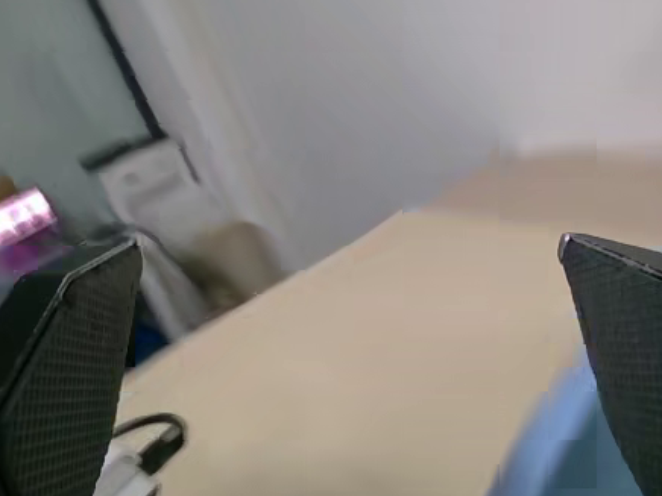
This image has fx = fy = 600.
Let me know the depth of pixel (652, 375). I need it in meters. Estimated at 0.081 meters.
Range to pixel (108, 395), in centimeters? Estimated at 8.3 centimeters.
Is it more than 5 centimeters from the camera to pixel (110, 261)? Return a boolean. True
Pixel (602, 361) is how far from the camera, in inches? That's 3.8 inches.
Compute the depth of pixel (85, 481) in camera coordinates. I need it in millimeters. Estimated at 75 millimeters.
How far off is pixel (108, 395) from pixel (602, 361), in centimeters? Approximately 7.4 centimeters.
